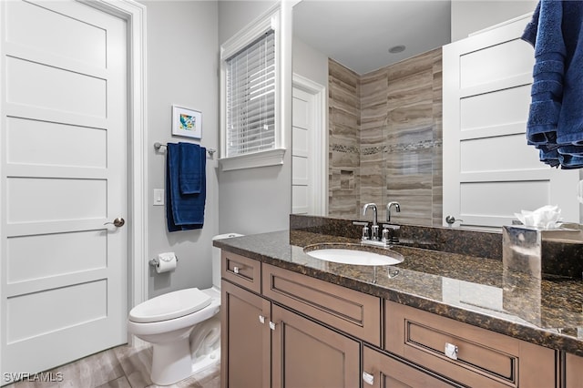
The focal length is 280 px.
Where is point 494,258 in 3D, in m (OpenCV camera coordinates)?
(0.72, 0.23, 1.01)

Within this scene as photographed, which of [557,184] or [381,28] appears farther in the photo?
[381,28]

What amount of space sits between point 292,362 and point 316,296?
0.98 feet

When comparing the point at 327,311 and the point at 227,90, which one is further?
the point at 227,90

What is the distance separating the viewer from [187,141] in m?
2.35

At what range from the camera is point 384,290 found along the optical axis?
0.74 metres

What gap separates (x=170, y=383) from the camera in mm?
1653

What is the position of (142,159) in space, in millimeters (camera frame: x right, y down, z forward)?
(-1103, -253, 2102)

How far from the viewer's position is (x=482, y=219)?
3.66 feet

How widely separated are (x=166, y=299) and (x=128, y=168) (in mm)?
994

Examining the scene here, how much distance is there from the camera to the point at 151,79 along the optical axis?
2156mm

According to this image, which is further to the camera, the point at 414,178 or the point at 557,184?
the point at 414,178

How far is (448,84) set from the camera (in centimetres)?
121

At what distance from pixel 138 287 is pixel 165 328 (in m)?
0.72

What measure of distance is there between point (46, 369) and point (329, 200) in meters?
2.06

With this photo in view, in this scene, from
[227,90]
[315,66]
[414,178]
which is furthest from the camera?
[227,90]

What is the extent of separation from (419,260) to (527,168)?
0.51 meters

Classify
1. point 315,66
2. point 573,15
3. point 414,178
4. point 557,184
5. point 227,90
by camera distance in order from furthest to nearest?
point 227,90, point 315,66, point 414,178, point 557,184, point 573,15

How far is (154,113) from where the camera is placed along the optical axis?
85.6 inches

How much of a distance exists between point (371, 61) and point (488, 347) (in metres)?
1.36

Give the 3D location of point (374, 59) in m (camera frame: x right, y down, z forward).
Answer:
(0.43, -0.70, 1.48)

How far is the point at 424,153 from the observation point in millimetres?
1286

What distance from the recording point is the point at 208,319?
183 centimetres
